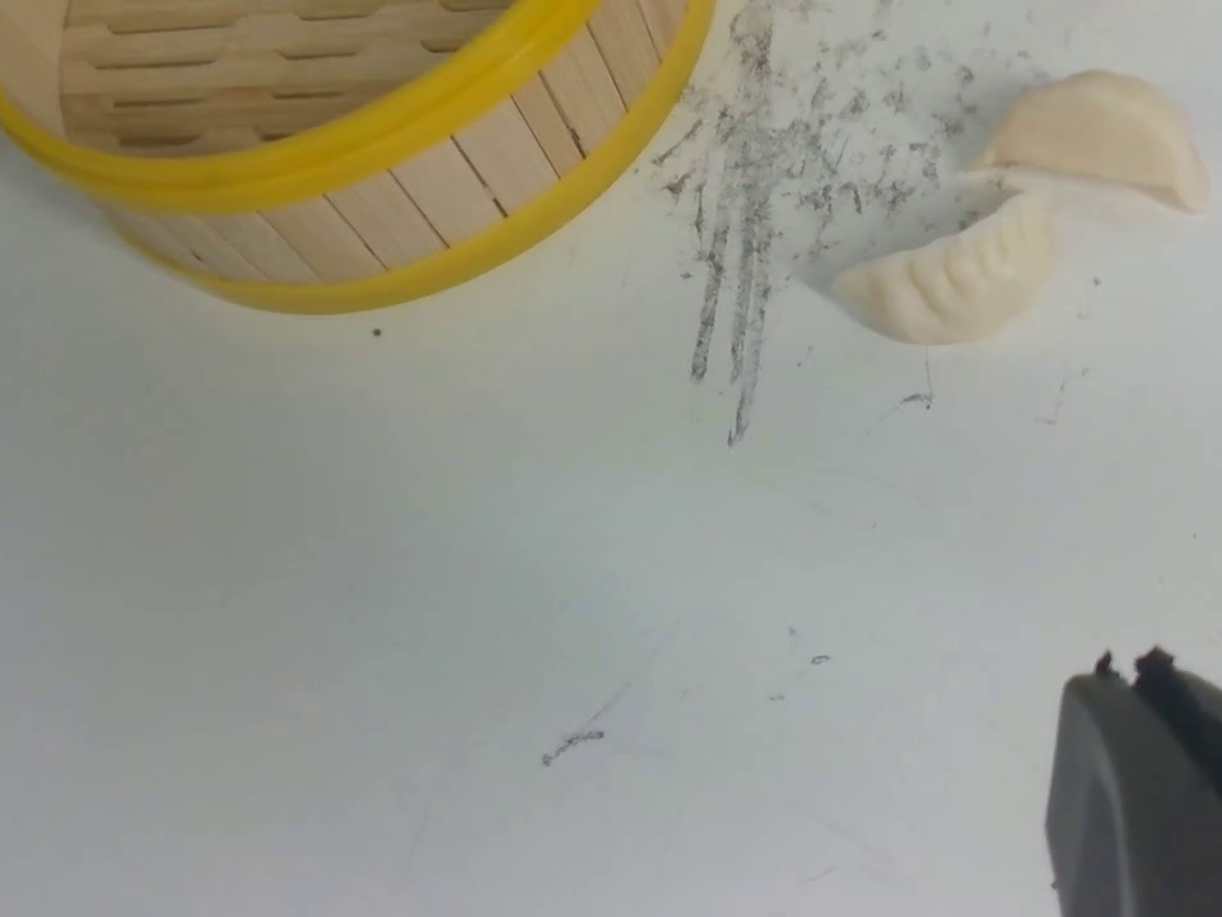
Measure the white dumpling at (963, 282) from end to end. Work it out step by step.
Real size ≈ 4.8 cm
Edge pixels: (869, 324), (1053, 244)
Size in pixels = √((1053 − 869)² + (324 − 244)²) = 201 px
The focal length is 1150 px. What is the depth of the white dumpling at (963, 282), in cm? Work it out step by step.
Depth = focal length × real size ÷ size in pixels = 1150 × 4.8 ÷ 201 = 27.5 cm
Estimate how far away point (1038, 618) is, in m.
0.265
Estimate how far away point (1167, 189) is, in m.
0.291
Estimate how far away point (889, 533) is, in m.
0.282
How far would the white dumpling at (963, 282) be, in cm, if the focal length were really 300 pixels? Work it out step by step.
Depth = focal length × real size ÷ size in pixels = 300 × 4.8 ÷ 201 = 7.2 cm
